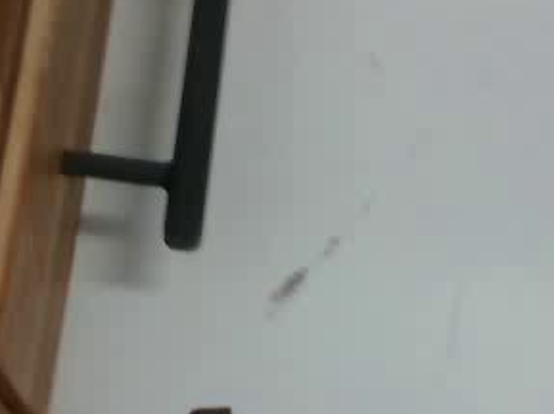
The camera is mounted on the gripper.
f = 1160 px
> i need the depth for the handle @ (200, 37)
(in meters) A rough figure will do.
Around 0.44 meters.
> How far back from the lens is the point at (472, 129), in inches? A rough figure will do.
Around 20 inches.
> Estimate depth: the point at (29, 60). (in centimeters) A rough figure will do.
I'd say 38 centimeters.
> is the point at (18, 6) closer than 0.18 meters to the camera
No
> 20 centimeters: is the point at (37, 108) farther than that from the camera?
Yes
